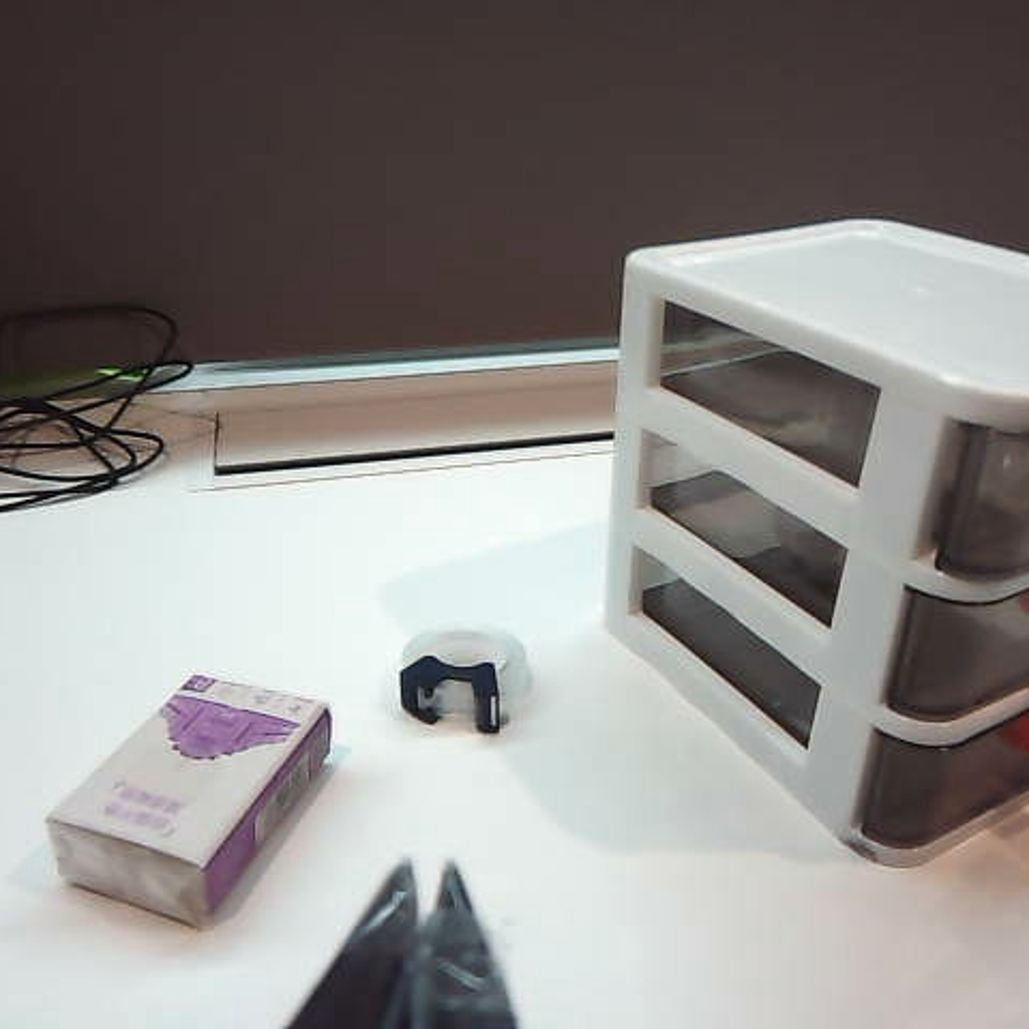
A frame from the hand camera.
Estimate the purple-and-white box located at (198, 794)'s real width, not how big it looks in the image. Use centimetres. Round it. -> Approx. 5 centimetres.
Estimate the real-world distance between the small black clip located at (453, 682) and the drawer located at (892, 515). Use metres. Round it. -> Approx. 0.17 metres.
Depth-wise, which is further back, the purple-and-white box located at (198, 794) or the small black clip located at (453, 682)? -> The small black clip.
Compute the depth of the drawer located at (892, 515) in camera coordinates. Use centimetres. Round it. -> Approx. 27 centimetres.
